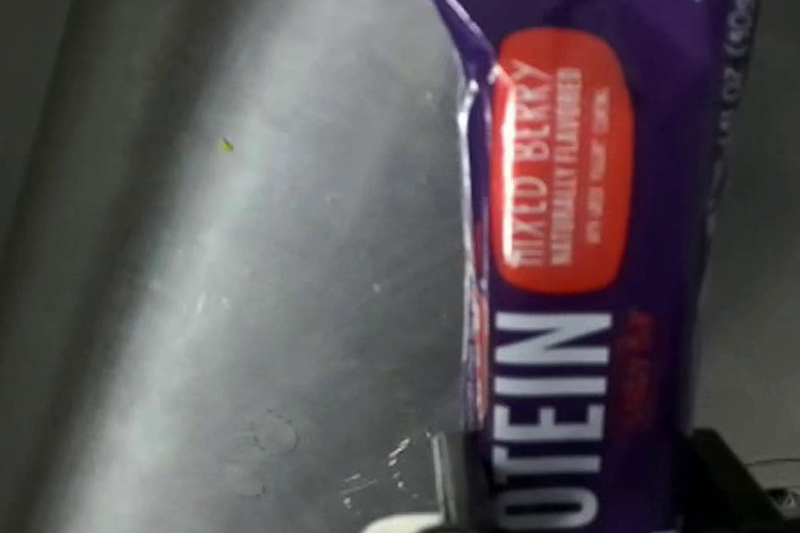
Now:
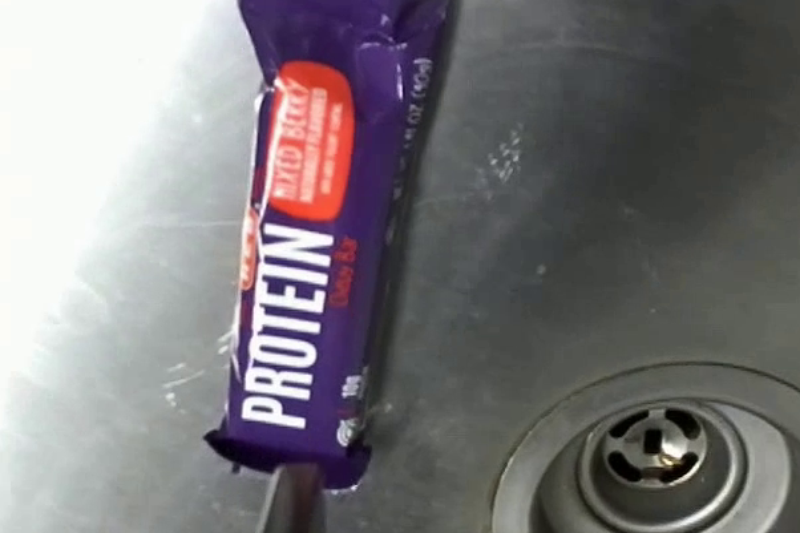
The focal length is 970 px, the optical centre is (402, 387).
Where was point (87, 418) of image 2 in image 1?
[277, 520]
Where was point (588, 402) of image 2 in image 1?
hidden
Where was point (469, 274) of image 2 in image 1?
hidden
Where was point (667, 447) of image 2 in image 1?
hidden
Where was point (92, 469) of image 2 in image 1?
out of view
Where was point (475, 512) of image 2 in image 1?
out of view
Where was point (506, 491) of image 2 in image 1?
out of view
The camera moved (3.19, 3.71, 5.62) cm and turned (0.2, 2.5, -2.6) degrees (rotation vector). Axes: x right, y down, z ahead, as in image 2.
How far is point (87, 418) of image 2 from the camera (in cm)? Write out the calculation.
In image 1: (277, 520)
Lens distortion: small
Corrected for the turn = (277, 520) rotated by (-0.2, -2.5, 2.6) degrees = (228, 518)
Shift in x = 228 − 87 = 141 px
Pixels from centre = 228 − 402 = -174 px
Depth = (focal length × move right − pixels from centre × move ahead) / shift = (970 × 3.19 − (-174) × 5.62) / 141 = (3094.3 − (-977.88)) / 141 = 4072.18 / 141 = 28.9 cm
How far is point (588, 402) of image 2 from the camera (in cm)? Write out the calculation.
In image 1: hidden, so can't triangulate
Depth by eye ≈ 28.0 cm
